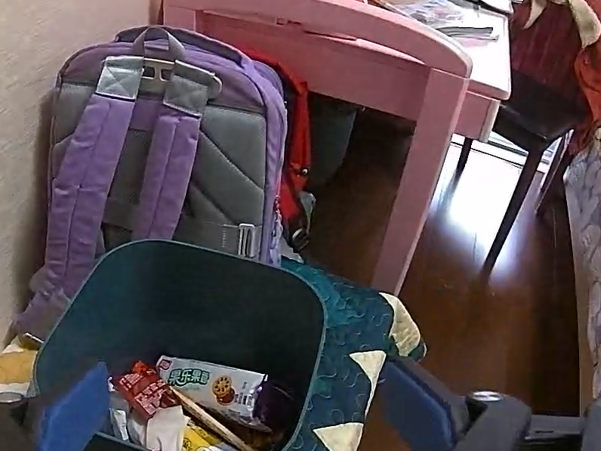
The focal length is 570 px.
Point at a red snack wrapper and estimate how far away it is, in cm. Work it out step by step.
Pixel: (142, 387)
Edges: (130, 372), (159, 409)
Span in pixels = sqrt((159 - 130)^2 + (409 - 372)^2) = 47 px
Physical span: about 4.7 cm
Distance from the camera = focal length * physical span / span in pixels = 570 * 4.7 / 47 = 57.0 cm
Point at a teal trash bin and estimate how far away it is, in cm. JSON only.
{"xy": [150, 299], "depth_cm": 60.4}
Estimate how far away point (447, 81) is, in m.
0.759
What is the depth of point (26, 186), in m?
0.741
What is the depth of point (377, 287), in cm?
103.2
